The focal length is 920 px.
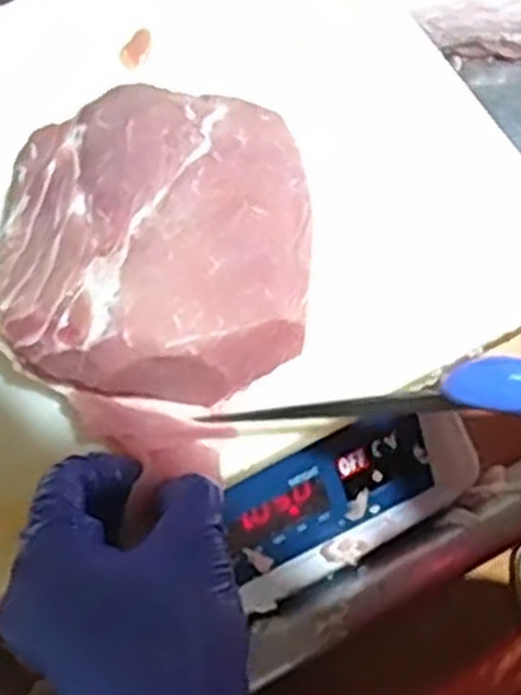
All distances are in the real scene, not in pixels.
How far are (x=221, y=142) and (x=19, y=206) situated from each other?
0.10m

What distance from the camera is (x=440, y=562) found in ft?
1.82

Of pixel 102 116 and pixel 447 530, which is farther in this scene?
pixel 447 530

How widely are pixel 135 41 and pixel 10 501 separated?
0.839 feet

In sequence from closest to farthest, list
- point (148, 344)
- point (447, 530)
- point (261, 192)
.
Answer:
point (148, 344)
point (261, 192)
point (447, 530)

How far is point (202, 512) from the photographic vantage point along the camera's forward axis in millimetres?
358

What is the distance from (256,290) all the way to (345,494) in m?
0.18

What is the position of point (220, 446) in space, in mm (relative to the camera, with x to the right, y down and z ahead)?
(-18, 44, 410)

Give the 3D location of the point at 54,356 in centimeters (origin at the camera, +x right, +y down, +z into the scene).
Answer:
(-8.7, 0.4, 38.5)

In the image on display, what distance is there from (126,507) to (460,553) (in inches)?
10.09

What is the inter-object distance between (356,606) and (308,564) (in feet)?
0.13

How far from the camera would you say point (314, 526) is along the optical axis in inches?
20.54

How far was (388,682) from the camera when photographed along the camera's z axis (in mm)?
1291

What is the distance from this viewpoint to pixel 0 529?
0.42m

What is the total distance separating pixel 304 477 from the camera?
49.7 centimetres

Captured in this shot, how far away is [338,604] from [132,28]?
347 mm

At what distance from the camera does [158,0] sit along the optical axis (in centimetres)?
50.6

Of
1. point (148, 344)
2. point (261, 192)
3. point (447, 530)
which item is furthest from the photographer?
point (447, 530)

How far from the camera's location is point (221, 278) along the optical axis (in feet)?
1.25

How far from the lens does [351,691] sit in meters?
1.29

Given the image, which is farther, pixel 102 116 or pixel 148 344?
pixel 102 116

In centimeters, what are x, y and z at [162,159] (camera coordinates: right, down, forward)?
(-4.4, -8.5, 41.1)
